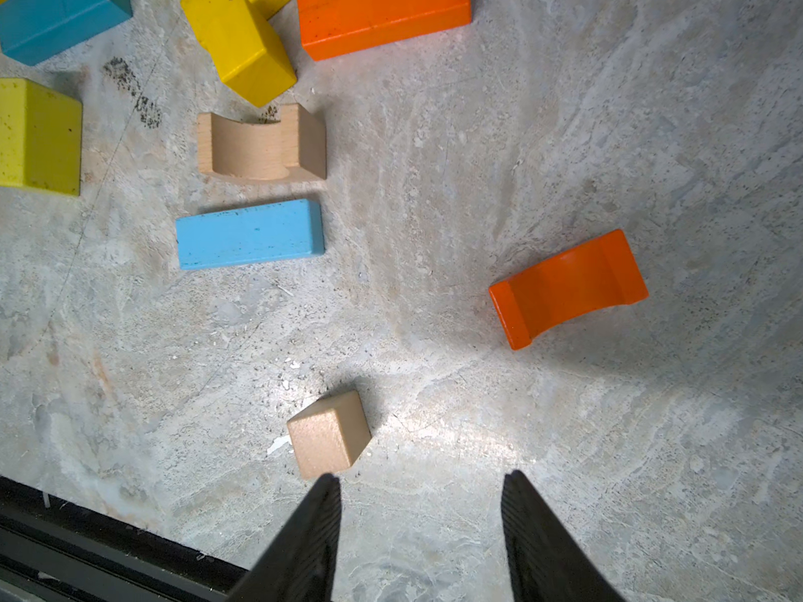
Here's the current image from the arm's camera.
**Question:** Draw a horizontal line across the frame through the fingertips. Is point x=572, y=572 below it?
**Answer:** yes

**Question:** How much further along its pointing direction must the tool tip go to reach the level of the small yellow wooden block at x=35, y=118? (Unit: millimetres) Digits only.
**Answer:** 161

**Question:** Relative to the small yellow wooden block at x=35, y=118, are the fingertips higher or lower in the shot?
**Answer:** lower

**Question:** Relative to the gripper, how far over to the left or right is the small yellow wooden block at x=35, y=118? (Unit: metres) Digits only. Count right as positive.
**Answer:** -0.227

